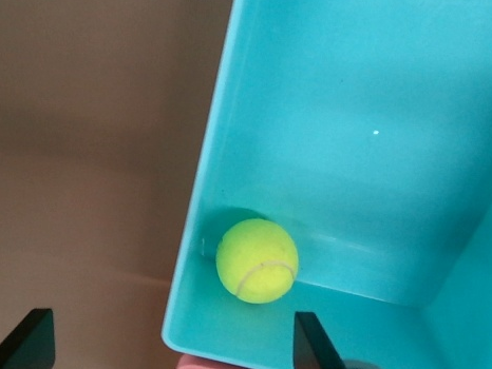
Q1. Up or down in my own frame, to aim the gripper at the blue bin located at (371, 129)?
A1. Up.

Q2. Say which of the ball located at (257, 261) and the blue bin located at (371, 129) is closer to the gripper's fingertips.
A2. The ball.

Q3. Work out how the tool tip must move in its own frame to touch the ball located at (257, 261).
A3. 5.1 cm to the right / 2.1 cm down / 13.3 cm forward.

